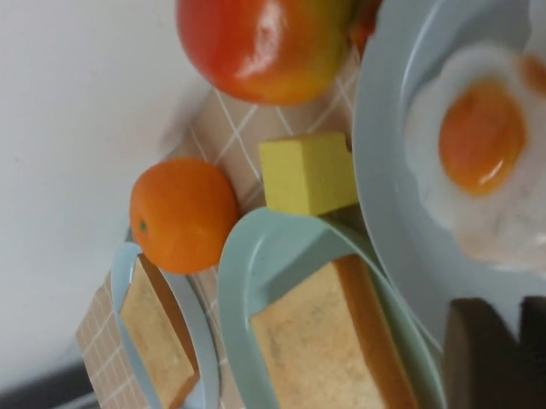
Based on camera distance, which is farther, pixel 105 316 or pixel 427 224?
pixel 105 316

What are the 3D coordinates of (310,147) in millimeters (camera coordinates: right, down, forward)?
(17, -25, 225)

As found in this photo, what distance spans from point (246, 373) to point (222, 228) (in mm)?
108

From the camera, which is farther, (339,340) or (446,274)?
(339,340)

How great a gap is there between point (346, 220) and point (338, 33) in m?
0.092

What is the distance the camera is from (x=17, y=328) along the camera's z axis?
65.1 centimetres

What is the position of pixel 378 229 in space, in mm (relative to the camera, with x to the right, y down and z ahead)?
(45, 11, 217)

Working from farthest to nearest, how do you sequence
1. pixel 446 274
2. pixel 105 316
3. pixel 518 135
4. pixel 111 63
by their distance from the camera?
pixel 105 316
pixel 111 63
pixel 446 274
pixel 518 135

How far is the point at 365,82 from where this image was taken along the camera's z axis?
0.206 meters

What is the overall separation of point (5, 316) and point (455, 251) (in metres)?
0.543

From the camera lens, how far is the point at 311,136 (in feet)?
0.751

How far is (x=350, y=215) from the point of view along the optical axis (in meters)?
0.250

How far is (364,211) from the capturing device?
0.218 metres

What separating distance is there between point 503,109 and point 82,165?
11.61 inches

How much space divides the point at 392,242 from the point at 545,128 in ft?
0.269

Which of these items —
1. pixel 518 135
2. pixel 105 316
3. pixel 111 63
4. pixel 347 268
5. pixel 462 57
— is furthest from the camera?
pixel 105 316

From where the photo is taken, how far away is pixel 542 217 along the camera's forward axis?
0.501 ft

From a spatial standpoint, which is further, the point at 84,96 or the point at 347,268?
the point at 84,96

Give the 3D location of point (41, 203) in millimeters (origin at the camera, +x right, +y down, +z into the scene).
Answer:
(-171, -1, 393)

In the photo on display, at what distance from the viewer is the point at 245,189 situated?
331 millimetres

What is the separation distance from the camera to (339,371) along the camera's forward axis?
0.805ft

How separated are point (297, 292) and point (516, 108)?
0.149 meters

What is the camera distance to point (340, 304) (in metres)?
0.234
